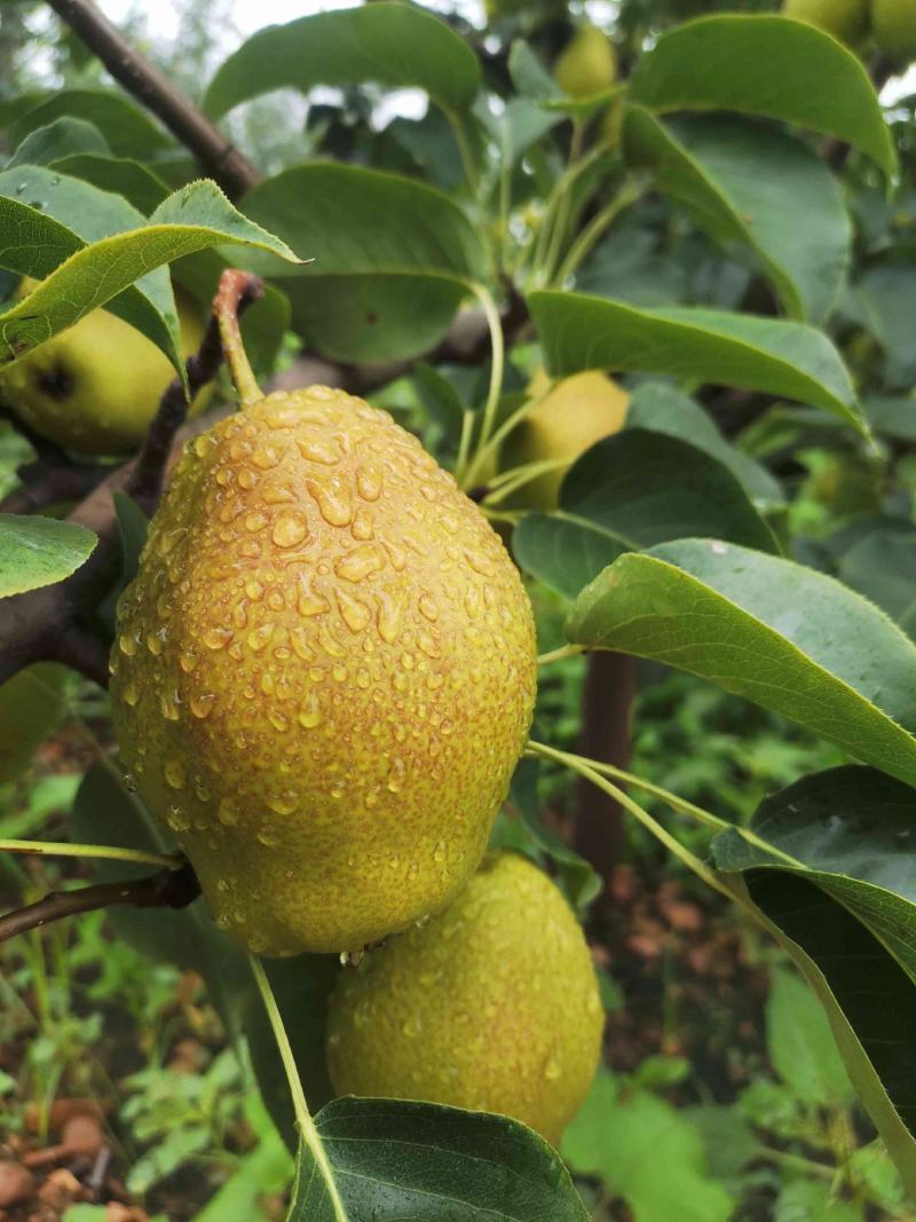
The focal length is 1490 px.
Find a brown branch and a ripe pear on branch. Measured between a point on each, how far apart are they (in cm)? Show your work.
Brown branch: pixel (176, 396), depth ≈ 25.9 cm
Ripe pear on branch: pixel (322, 669), depth ≈ 21.5 cm
Difference in the image plane ≈ 5.4 cm
Depth difference = 25.9 - 21.5 = 4.4 cm
Straight-line distance = sqrt(difference in the image plane^2 + depth difference^2) = sqrt(5.4^2 + 4.4^2) = 7.0 cm
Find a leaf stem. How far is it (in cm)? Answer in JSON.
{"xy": [495, 360], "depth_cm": 34.7}
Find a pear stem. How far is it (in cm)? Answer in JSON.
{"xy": [234, 331], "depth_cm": 24.8}
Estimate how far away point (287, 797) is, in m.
0.216
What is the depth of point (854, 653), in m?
0.249
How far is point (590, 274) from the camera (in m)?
0.466
